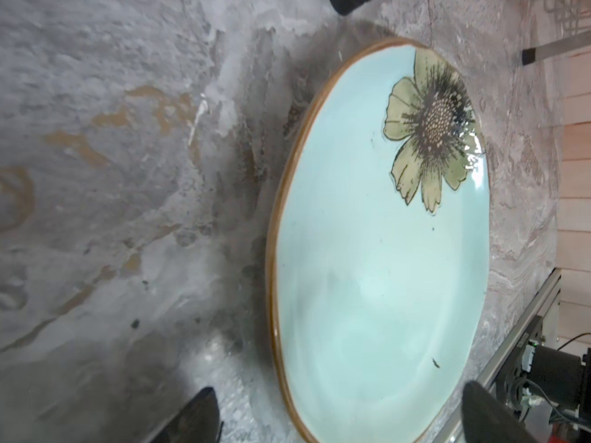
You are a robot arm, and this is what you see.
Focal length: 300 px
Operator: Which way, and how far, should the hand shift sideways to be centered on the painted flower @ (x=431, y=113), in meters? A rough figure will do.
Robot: Right: 0.05 meters.
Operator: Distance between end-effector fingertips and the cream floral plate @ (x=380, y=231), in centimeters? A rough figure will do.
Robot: 8 centimeters.
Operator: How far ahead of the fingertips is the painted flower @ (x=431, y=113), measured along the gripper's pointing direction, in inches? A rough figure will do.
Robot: 4 inches.
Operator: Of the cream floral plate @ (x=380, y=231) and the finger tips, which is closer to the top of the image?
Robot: The cream floral plate @ (x=380, y=231).
